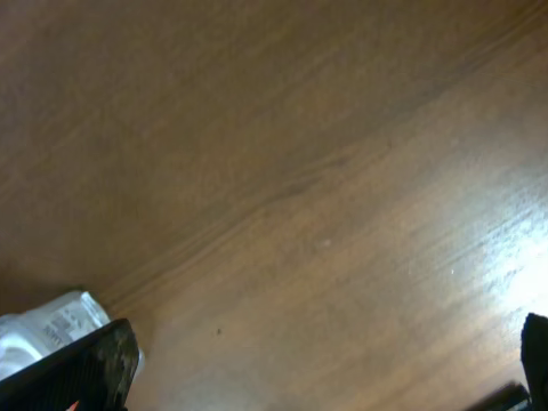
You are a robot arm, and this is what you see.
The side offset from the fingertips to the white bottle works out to 0.242 metres left.
